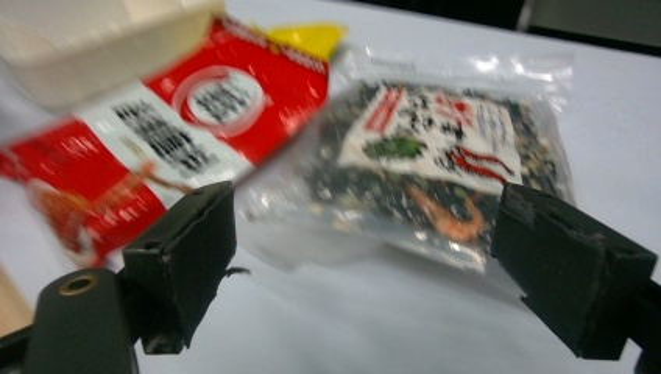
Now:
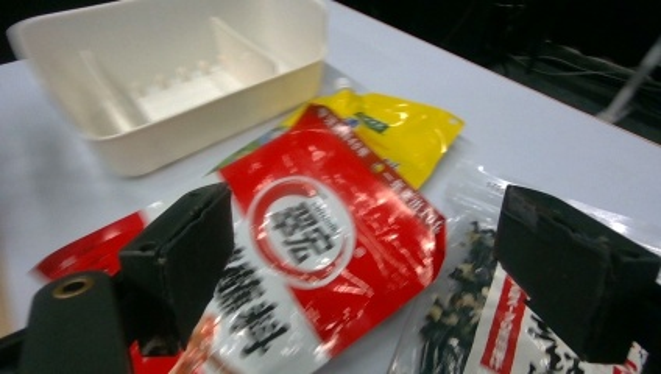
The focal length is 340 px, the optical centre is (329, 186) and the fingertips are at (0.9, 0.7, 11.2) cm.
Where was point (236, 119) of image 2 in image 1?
[154, 52]
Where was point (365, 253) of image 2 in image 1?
[274, 103]
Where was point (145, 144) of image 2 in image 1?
[70, 74]
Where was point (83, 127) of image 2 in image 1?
[6, 54]
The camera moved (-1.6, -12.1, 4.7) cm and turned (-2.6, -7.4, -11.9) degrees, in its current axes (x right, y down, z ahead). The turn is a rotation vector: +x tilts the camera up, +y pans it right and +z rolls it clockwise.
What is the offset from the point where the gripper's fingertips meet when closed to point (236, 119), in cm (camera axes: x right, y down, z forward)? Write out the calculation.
Same point in image 1: (154, 52)
Lens distortion: small
With the camera's turn undone = (154, 52) rotated by (2.6, 7.4, 11.9) degrees = (234, 13)
Parallax in y = 13 - 119 = -106 px
Pixels from centre = 13 - 186 = -173 px
Depth = (focal length * move down - pixels from centre * move ahead) / parallax = (340 * (-12.1) - (-173) * 4.7) / (-106) = (-4114 - (-813.1)) / (-106) = -3300.9 / (-106) = 31.1 cm
Right of the camera = (x - centre x) * depth / focal length = (236 - 329) * 31.1 / 340 = -8.5 cm
Down from the camera = (y - centre y) * depth / focal length = (119 - 186) * 31.1 / 340 = -6.1 cm
From the fingertips = (right, down, depth) - fingertips = (-8.5, -6.1, 31.1) - (0.9, 0.7, 11.2) = (-9.4, -6.8, 19.9) cm
Between the fingers? no
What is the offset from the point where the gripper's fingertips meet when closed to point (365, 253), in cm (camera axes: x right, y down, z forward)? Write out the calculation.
Same point in image 1: (274, 103)
Lens distortion: small
With the camera's turn undone = (274, 103) rotated by (2.6, 7.4, 11.9) degrees = (338, 82)
Parallax in y = 82 - 253 = -171 px
Pixels from centre = 82 - 186 = -104 px
Depth = (focal length * move down - pixels from centre * move ahead) / parallax = (340 * (-12.1) - (-104) * 4.7) / (-171) = (-4114 - (-488.8)) / (-171) = -3625.2 / (-171) = 21.2 cm
Right of the camera = (x - centre x) * depth / focal length = (365 - 329) * 21.2 / 340 = 2.2 cm
Down from the camera = (y - centre y) * depth / focal length = (253 - 186) * 21.2 / 340 = 4.2 cm
From the fingertips = (right, down, depth) - fingertips = (2.2, 4.2, 21.2) - (0.9, 0.7, 11.2) = (1.3, 3.5, 10.0) cm
Between the fingers? no
